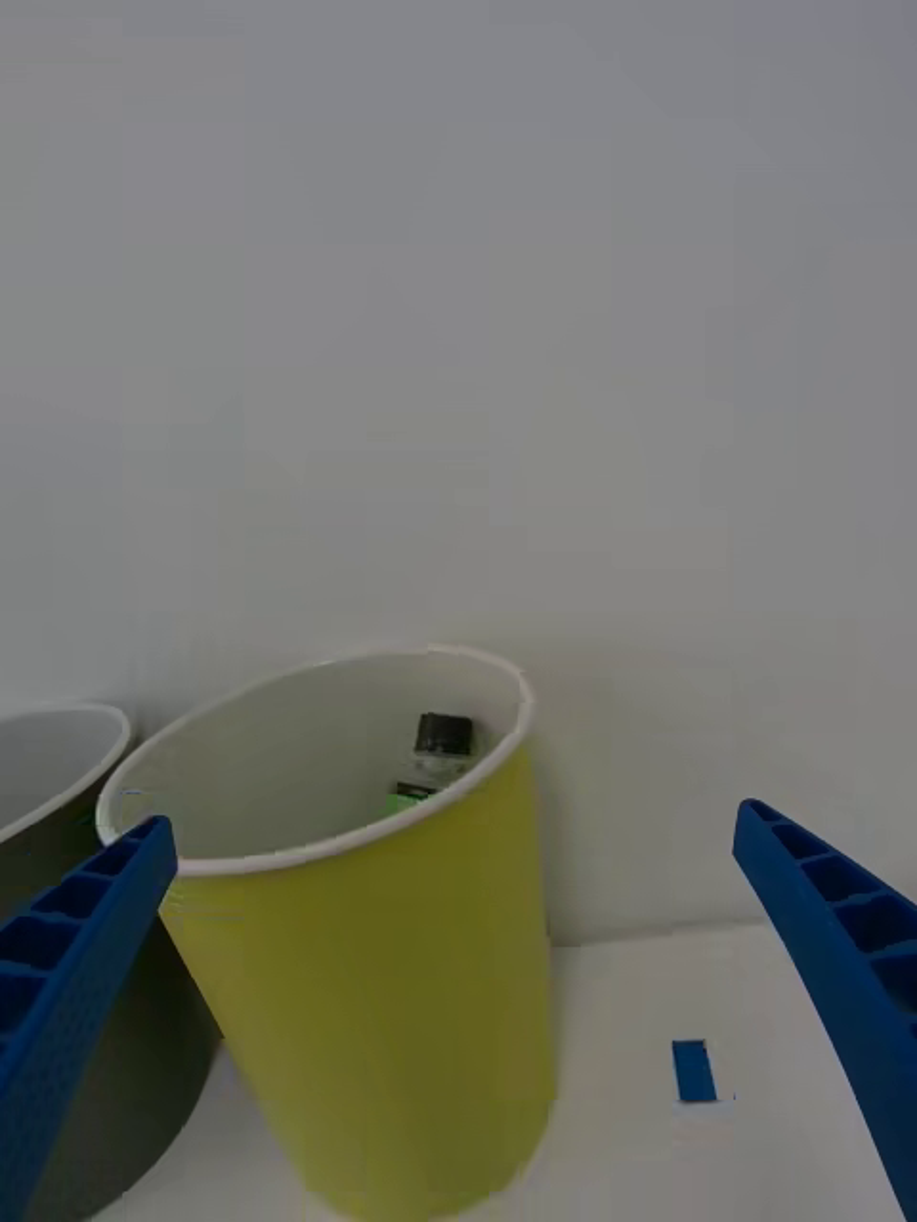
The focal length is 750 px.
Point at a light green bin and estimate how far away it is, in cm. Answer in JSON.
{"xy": [392, 991], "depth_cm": 29.8}
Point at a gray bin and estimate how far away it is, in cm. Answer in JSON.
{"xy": [148, 1070], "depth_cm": 40.5}
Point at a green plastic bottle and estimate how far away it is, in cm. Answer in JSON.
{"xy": [434, 764], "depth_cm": 43.0}
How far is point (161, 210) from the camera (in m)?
0.393
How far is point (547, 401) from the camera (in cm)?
39.7
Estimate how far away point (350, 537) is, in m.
0.432
